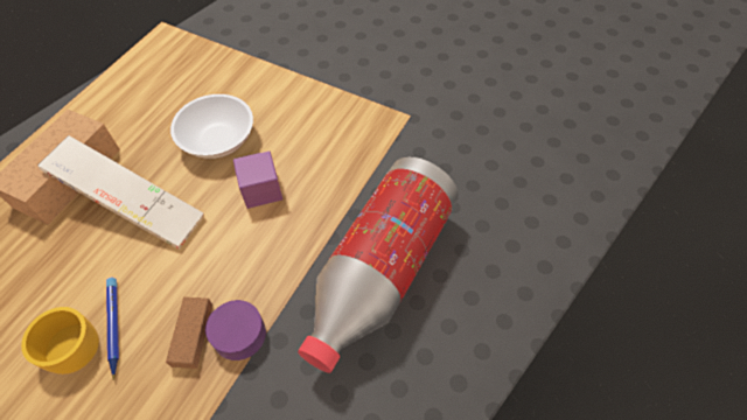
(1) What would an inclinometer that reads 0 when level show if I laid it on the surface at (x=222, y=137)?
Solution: about 0°
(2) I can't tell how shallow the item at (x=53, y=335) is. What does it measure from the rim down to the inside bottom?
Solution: about 0.03m
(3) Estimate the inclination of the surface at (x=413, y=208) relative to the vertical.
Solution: about 70°
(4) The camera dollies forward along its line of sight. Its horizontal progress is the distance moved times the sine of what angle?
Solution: about 33°
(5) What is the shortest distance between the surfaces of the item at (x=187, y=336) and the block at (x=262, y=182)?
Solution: about 0.10m
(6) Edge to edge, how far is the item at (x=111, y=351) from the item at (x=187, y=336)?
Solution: about 0.04m
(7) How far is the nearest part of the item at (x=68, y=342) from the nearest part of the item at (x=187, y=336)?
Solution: about 0.07m
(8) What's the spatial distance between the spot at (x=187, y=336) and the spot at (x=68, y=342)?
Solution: about 0.11m
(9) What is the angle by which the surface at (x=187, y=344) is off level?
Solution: about 0°
